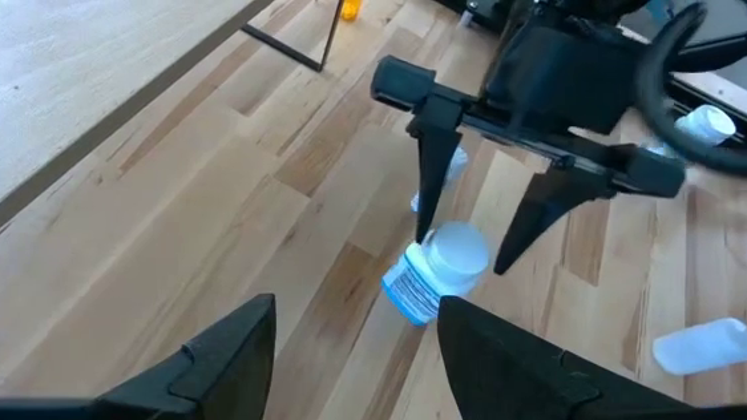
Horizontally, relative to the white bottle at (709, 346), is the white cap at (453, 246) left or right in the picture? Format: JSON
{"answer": "left"}

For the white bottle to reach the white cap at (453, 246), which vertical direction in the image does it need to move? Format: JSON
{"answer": "up"}

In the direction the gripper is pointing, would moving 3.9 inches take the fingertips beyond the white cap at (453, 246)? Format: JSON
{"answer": false}

